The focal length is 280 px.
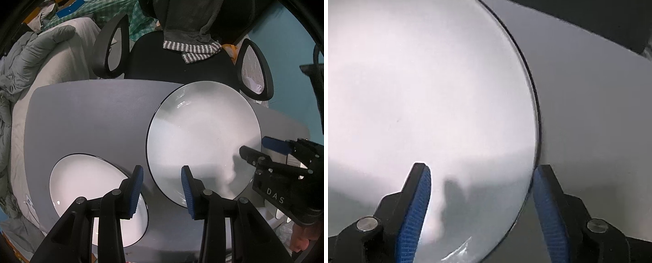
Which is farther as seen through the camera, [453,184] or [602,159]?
[602,159]

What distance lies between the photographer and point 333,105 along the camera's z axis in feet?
0.44

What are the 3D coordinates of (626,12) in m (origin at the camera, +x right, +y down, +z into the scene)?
(0.192, -0.160, 0.333)

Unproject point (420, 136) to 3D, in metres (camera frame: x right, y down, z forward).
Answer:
(-0.034, 0.003, 0.134)

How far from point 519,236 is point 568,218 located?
85mm

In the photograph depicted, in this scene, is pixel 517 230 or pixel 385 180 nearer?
pixel 385 180

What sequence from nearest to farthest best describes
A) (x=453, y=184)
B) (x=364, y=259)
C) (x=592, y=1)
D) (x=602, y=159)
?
1. (x=364, y=259)
2. (x=453, y=184)
3. (x=602, y=159)
4. (x=592, y=1)

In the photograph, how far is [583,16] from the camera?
0.34 metres

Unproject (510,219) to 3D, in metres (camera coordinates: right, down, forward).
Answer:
(0.009, 0.038, 0.118)

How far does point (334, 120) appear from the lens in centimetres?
13.5

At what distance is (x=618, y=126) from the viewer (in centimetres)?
15.3

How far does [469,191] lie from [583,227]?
6.3 centimetres

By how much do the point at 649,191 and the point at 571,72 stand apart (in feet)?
0.31

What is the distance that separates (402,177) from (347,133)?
38 mm

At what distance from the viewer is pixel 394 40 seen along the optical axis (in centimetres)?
12.1

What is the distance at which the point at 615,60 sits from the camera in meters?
0.15

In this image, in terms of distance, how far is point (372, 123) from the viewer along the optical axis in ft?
0.45

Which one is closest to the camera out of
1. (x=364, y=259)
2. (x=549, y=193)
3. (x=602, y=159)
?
(x=364, y=259)

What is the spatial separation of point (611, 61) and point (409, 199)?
0.13 metres

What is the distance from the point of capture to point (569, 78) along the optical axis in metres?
0.15

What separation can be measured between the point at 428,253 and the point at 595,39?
14.5 centimetres

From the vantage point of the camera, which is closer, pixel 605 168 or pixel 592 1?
pixel 605 168

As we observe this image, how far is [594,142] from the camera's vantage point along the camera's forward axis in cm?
15.5
